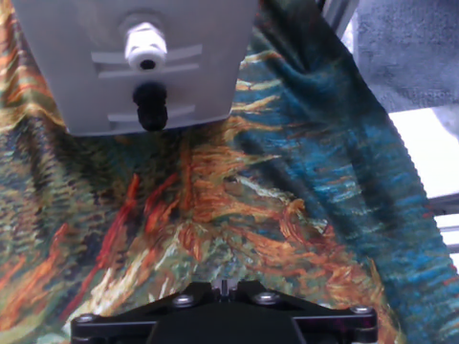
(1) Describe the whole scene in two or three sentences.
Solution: A shiny cloth with swirls of orange, red, green and blue covers most of the view. A grey casing with one white and one black fitting sits at the upper left, and dark gripper parts show along the bottom edge. Grey and bright white areas can be seen beyond the cloth on the right.
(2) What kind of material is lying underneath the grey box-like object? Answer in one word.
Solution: Fabric
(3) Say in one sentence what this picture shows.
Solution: A robot's gripper camera looks down at a colourful, painterly patterned cloth with a grey box-like object at the top.
(4) Does the white knob at (145, 47) fit in 10 millimeters of space side to side? Answer yes or no.
Solution: no
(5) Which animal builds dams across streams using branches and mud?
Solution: The beaver
(6) the depth at the white knob at (145, 47)? Report lengths in millimeters. Reply in plain English.
Solution: Estimated at 286 millimeters.
